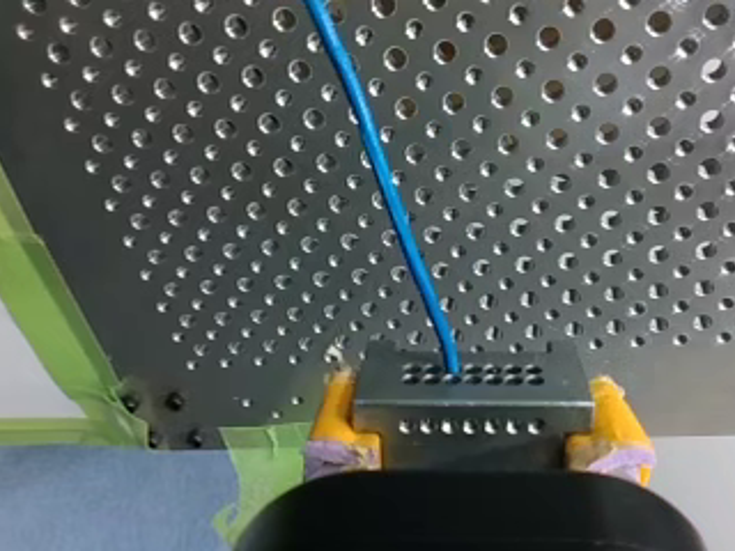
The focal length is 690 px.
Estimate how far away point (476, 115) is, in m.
0.281
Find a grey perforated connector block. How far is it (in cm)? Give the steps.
Location: (490, 418)
Endpoints: (354, 406), (591, 406)
Size in pixels = 591 - 354 = 237 px
Real size ≈ 4.0 cm
Distance from the camera = focal length · real size / size in pixels = 690 · 4.0 / 237 = 11.6 cm
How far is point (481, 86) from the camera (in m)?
0.273
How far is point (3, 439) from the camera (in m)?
0.455
